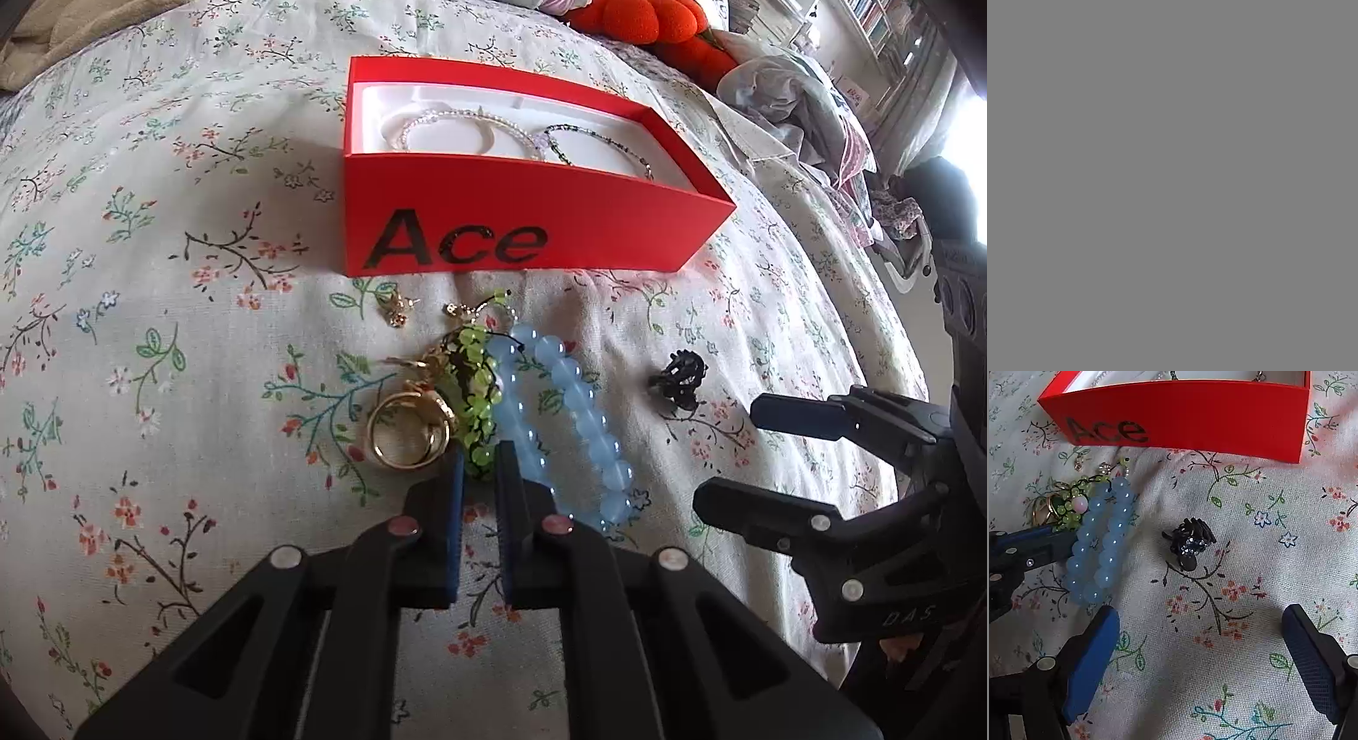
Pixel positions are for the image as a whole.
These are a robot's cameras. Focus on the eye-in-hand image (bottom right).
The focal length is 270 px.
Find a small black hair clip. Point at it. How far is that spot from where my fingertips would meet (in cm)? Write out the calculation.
Where the fingertips would meet: pixel (1203, 613), depth ≈ 12.9 cm
Small black hair clip: pixel (1190, 538), depth ≈ 12.5 cm
Forward = object depth − fingertip depth = 12.5 − 12.9 = -0.4 cm
Right of the fingertips ≈ -0.6 cm
Down from the fingertips ≈ -3.7 cm
Straight-line distance = √(forward² + right² + down²) = √((-0.4)² + (-0.6)² + (-3.7)²) = 3.8 cm
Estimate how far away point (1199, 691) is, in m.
0.106
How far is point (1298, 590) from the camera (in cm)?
12.7
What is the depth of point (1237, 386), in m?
0.110
